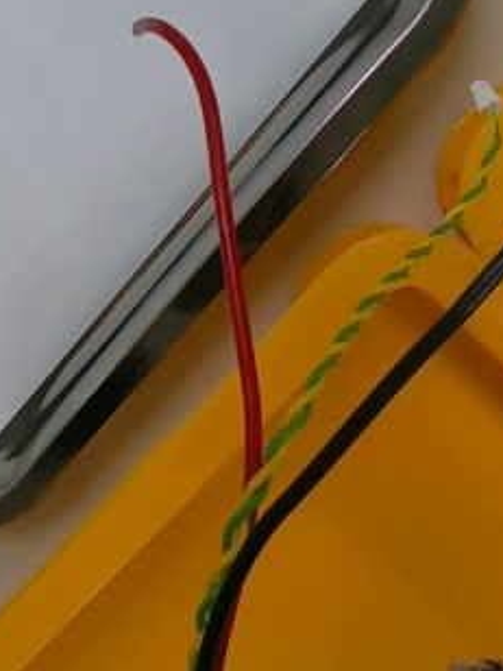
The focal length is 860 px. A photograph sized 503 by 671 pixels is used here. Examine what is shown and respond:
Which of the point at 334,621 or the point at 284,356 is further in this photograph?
the point at 334,621

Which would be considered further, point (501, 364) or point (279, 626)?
point (279, 626)

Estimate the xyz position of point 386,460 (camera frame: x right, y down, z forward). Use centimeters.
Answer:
(4.7, 4.4, 30.4)

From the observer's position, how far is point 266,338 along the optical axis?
0.23 m

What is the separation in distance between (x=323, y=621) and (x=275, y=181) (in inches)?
6.64

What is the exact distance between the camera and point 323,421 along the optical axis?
300 mm

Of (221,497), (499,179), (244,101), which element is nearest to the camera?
(499,179)

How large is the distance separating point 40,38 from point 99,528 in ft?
0.50

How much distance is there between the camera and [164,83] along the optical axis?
10.62 inches

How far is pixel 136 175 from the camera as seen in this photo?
277 millimetres

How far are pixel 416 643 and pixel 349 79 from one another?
0.21m

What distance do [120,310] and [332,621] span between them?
14.2 centimetres

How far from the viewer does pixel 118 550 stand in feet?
0.80

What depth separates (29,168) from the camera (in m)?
0.28

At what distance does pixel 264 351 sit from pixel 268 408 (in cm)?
1.5

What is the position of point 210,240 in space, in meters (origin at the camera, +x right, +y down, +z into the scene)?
(-0.013, -0.028, 0.258)

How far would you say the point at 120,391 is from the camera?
0.27 m

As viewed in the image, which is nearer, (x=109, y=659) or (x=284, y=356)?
(x=284, y=356)

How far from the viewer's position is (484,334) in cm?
22.7

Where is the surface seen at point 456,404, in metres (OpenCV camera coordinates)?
(0.070, 0.024, 0.298)

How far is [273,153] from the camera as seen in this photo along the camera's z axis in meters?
0.26

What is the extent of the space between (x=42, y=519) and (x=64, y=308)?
3.21 inches

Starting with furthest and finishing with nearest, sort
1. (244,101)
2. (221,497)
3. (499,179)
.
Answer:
(221,497) → (244,101) → (499,179)
